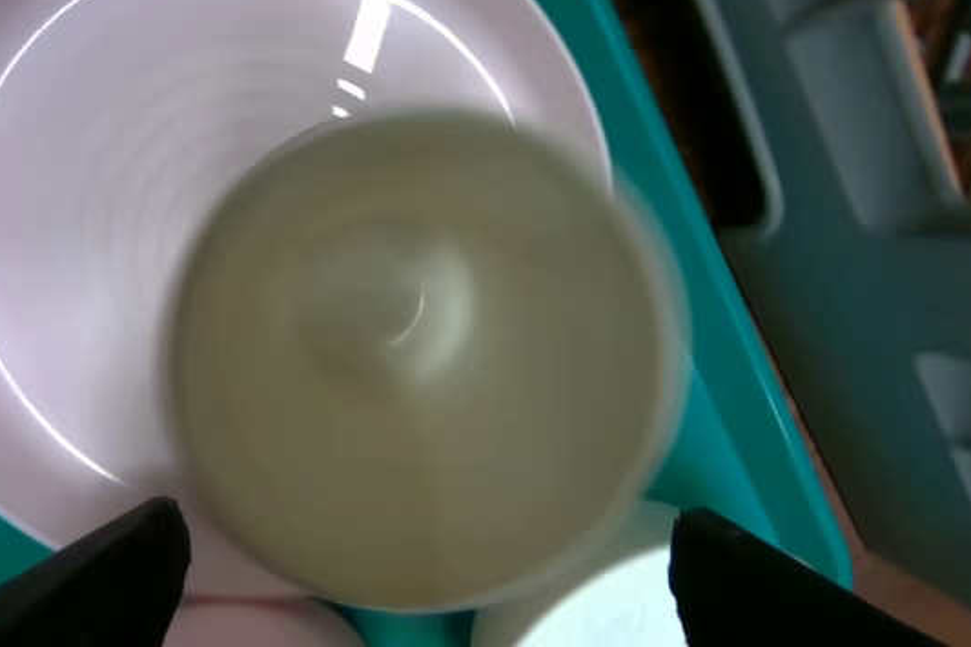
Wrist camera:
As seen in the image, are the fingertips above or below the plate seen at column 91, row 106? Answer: In the image, the fingertips are below the plate seen at column 91, row 106.
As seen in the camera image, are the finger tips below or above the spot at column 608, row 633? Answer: The finger tips appear above the spot at column 608, row 633 in the camera image.
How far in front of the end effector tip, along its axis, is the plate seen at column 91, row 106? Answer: The gripper's remaining advance to be level with the plate seen at column 91, row 106 is 9 cm.
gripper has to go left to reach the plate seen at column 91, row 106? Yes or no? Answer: Yes.
